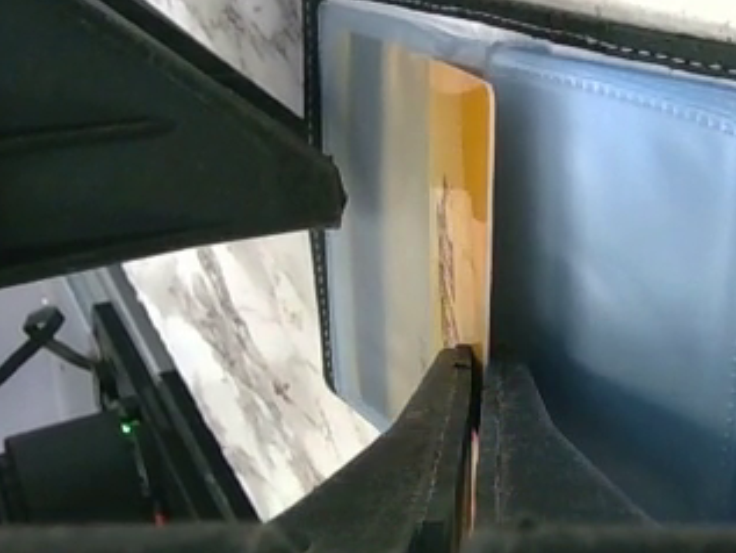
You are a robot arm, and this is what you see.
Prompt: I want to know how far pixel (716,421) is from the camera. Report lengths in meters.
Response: 0.11 meters

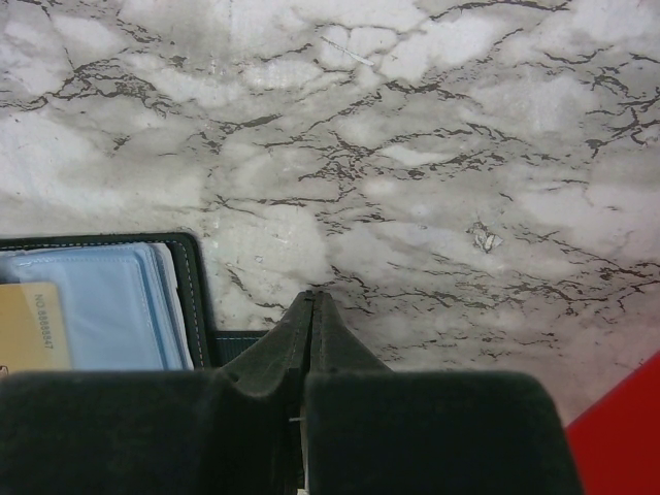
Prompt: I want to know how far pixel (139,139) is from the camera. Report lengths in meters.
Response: 0.14 meters

